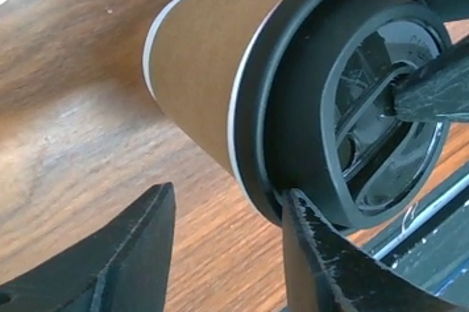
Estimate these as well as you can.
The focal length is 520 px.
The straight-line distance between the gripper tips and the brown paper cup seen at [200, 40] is 2.1 inches.
